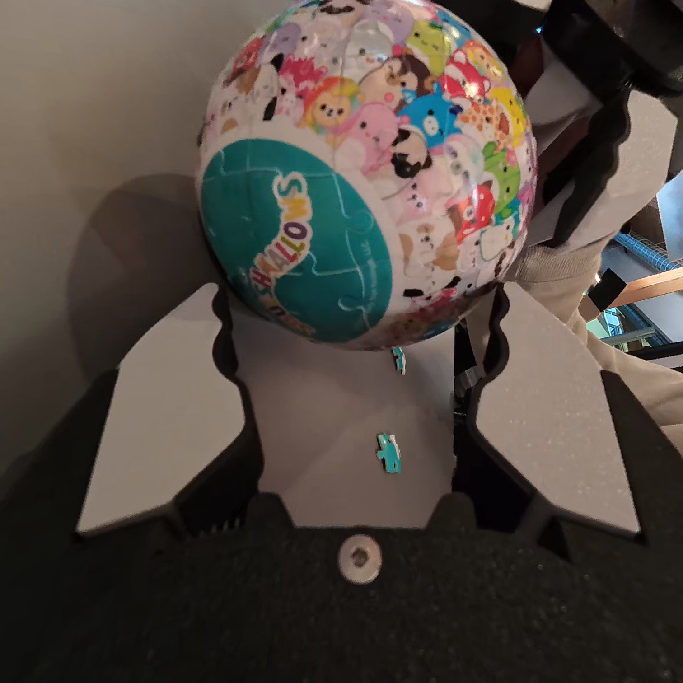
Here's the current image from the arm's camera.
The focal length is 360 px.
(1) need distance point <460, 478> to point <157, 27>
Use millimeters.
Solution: Approximately 246 millimeters
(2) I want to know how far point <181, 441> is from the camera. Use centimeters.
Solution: Approximately 7.3 centimeters
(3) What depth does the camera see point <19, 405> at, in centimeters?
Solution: Approximately 10.1 centimeters
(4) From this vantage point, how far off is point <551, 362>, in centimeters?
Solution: Approximately 8.5 centimeters
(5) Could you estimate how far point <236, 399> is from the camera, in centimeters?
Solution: Approximately 8.1 centimeters
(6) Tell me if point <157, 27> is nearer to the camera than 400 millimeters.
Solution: Yes
